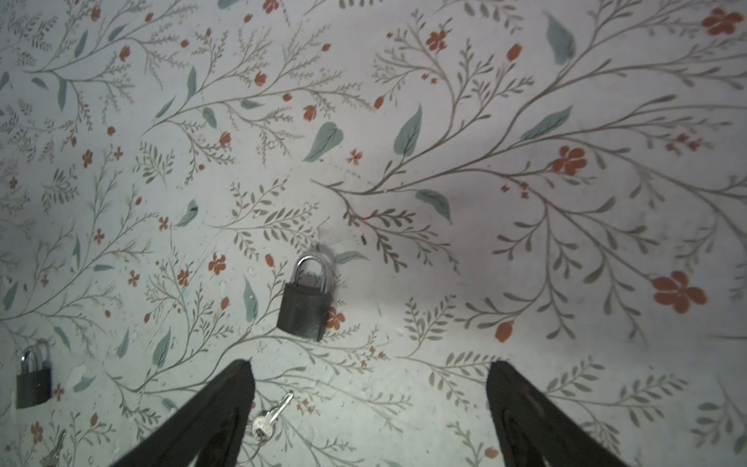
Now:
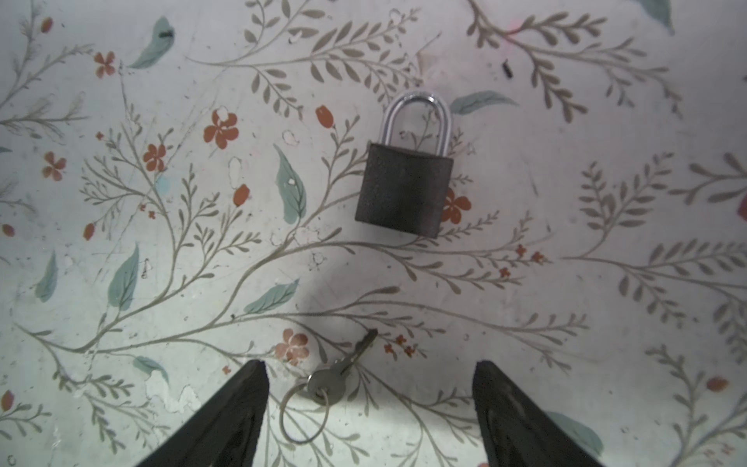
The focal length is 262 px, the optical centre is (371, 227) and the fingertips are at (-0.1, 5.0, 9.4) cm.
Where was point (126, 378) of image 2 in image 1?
[157, 411]
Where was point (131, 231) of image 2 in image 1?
[167, 319]
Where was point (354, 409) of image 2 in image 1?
[278, 446]
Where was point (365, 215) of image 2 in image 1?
[280, 325]
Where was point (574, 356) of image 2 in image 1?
[405, 424]
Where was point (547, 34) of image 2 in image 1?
[384, 220]
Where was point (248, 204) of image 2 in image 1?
[228, 308]
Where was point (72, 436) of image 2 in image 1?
[125, 446]
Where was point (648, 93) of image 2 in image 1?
[440, 258]
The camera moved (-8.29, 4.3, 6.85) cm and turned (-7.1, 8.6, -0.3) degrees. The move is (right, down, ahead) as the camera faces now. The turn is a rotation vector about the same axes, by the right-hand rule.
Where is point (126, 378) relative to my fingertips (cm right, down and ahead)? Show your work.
In image 1: (157, 411)
Lens distortion: small, but non-square pixels can throw off triangulation
Estimated depth ≈ 12.7 cm
Right of the camera ≈ -11.9 cm
Down from the camera ≈ 6.9 cm
From the fingertips = (right, down, depth) − fingertips = (-11.9, 6.9, 12.7) − (-0.1, 5.0, 9.4) = (-11.8, 1.9, 3.3) cm
If I closed now, would that point be between the fingertips? no
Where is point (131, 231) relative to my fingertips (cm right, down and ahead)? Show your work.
In image 1: (167, 319)
Lens distortion: small, but non-square pixels can throw off triangulation
Estimated depth ≈ 12.5 cm
Right of the camera = (x − centre x) × depth ÷ focal length = (131 − 371) × 12.5 ÷ 262 = -11.5 cm
Down from the camera = (y − centre y) × depth ÷ focal length = (231 − 227) × 12.5 ÷ 262 = 0.2 cm
From the fingertips = (right, down, depth) − fingertips = (-11.5, 0.2, 12.5) − (-0.1, 5.0, 9.4) = (-11.4, -4.8, 3.1) cm
If I closed now, would that point be between the fingertips? no
